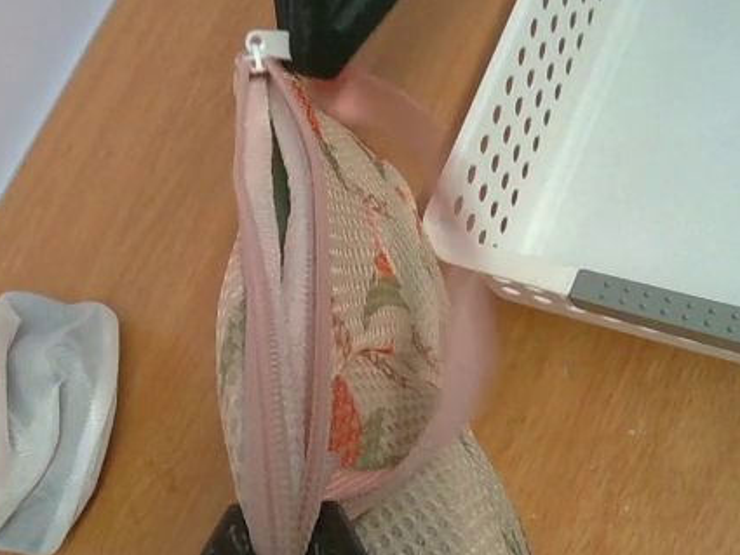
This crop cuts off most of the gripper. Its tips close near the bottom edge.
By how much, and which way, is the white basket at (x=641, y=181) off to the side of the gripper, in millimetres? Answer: 167 to the right
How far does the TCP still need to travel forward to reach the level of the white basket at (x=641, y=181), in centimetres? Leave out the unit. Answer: 24.4
